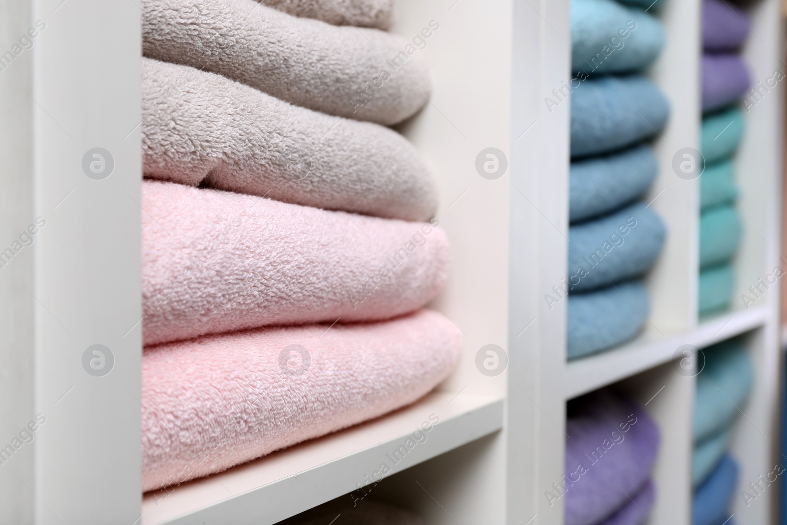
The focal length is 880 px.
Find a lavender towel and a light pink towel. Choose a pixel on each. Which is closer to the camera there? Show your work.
Lavender towel: at (722, 80), depth: about 128.7 cm
Light pink towel: at (281, 389), depth: about 68.1 cm
Compare the depths: 68.1 < 128.7
Answer: light pink towel
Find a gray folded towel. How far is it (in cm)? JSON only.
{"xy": [275, 148], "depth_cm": 71.4}
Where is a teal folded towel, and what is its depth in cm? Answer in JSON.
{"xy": [721, 387], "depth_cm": 133.3}
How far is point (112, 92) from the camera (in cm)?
57.3
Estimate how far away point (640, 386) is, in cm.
116.5
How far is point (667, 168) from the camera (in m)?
1.131
